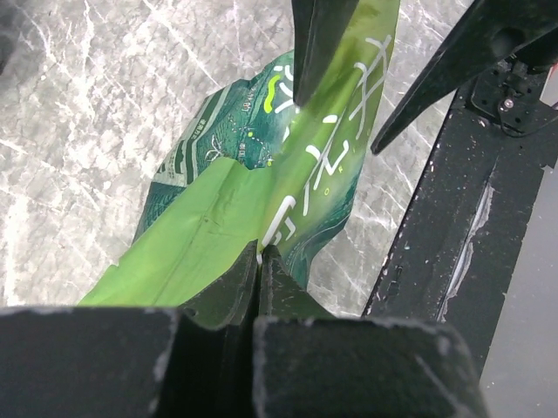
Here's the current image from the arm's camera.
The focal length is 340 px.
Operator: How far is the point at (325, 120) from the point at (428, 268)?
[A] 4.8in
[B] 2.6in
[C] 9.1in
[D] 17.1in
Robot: [C]
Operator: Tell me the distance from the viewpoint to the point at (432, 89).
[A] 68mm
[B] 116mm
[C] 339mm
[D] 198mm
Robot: [B]
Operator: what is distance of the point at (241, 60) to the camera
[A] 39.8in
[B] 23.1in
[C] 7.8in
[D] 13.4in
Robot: [D]
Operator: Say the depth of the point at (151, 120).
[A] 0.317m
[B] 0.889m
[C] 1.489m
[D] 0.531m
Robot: [A]
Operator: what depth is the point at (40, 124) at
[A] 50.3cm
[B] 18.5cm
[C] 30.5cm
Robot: [C]
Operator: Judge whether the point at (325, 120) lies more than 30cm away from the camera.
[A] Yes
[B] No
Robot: [B]
